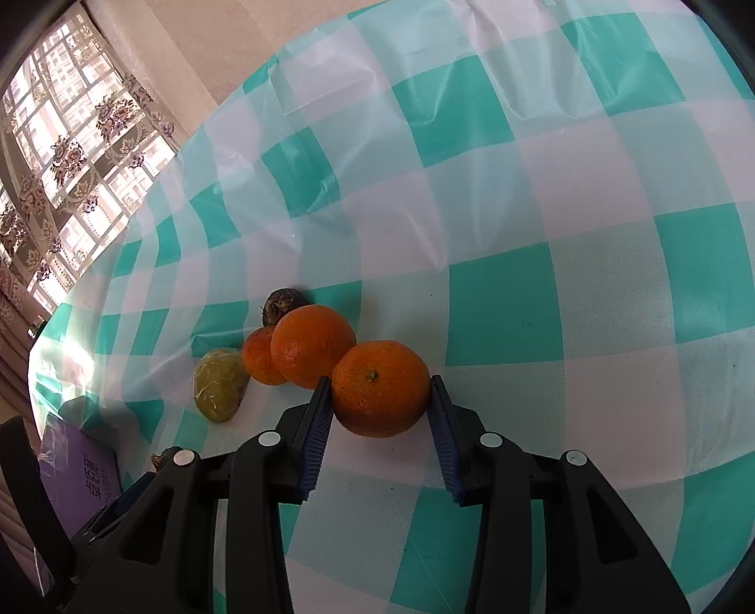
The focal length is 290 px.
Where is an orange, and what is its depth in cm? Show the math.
Position in the image: (381, 382)
Opposite edges: (331, 388), (429, 388)
Size in pixels = 429 - 331 = 98 px
Physical size ≈ 3.7 cm
Depth = focal length * physical size / size in pixels = 290 * 3.7 / 98 = 10.9 cm
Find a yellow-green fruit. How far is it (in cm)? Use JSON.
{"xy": [221, 378], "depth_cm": 18.0}
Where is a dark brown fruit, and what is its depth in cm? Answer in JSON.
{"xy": [287, 299], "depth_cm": 18.9}
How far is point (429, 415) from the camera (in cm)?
10.7
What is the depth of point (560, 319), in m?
0.111
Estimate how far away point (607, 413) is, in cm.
8.3
